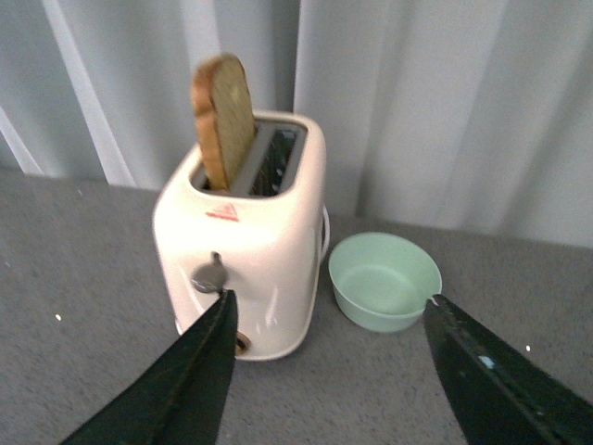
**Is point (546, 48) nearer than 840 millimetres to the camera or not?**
Yes

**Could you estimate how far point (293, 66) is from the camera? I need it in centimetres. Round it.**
44 centimetres

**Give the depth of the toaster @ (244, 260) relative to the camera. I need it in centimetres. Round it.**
26 centimetres

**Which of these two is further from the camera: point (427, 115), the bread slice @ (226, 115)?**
Point (427, 115)

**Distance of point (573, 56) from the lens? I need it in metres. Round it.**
0.38 metres

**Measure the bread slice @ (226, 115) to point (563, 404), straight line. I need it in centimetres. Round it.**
30 centimetres

